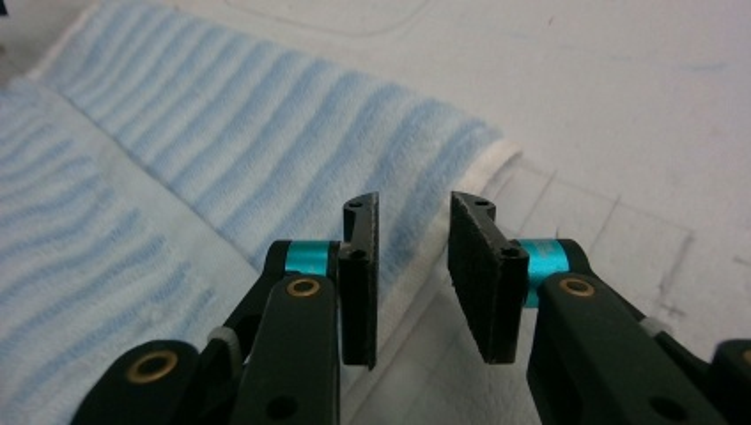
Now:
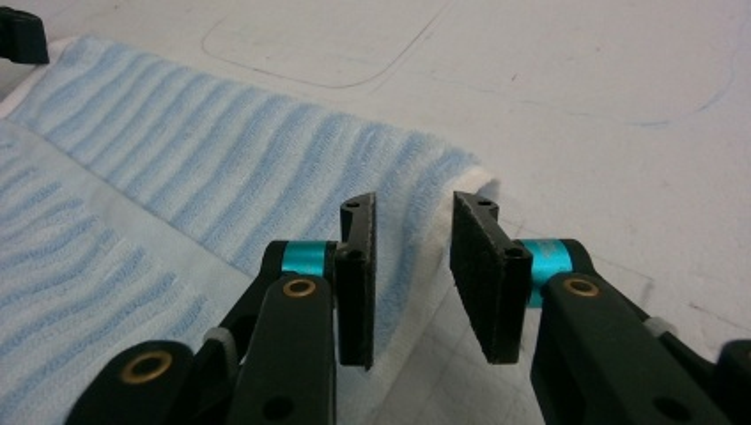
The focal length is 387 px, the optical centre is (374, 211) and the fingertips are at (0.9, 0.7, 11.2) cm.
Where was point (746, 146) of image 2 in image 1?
out of view
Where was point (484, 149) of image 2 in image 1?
[514, 98]
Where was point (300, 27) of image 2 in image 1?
out of view
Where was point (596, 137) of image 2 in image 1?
[639, 83]
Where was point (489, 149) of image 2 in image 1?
[520, 98]
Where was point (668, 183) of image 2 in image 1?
[719, 131]
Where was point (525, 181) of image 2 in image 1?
[558, 129]
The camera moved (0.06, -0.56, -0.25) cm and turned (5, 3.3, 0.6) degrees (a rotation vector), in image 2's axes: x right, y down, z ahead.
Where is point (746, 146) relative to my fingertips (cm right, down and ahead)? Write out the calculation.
In image 1: out of view, so can't triangulate
Depth ≈ 13.1 cm
Right of the camera = (x - centre x) * depth / focal length = (746 - 374) * 13.1 / 387 = 12.6 cm
Down from the camera = (y - centre y) * depth / focal length = (146 - 211) * 13.1 / 387 = -2.2 cm
From the fingertips = (right, down, depth) - fingertips = (12.6, -2.2, 13.1) - (0.9, 0.7, 11.2) = (11.7, -2.9, 1.9) cm
Between the fingers? no
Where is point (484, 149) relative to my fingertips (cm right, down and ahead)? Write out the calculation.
In image 1: (514, 98)
Lens distortion: small
Corrected for the turn = (514, 98) rotated by (-5, -3.3, -0.6) degrees = (486, 134)
Shift in y = 134 - 149 = -15 px
Pixels from centre = 134 - 211 = -77 px
Depth = (focal length * move down - pixels from centre * move ahead) / shift = (387 * (-0.56) - (-77) * (-0.25)) / (-15) = (-216.72 - 19.25) / (-15) = -235.97 / (-15) = 15.7 cm
Right of the camera = (x - centre x) * depth / focal length = (484 - 374) * 15.7 / 387 = 4.5 cm
Down from the camera = (y - centre y) * depth / focal length = (149 - 211) * 15.7 / 387 = -2.5 cm
From the fingertips = (right, down, depth) - fingertips = (4.5, -2.5, 15.7) - (0.9, 0.7, 11.2) = (3.6, -3.2, 4.5) cm
Between the fingers? no
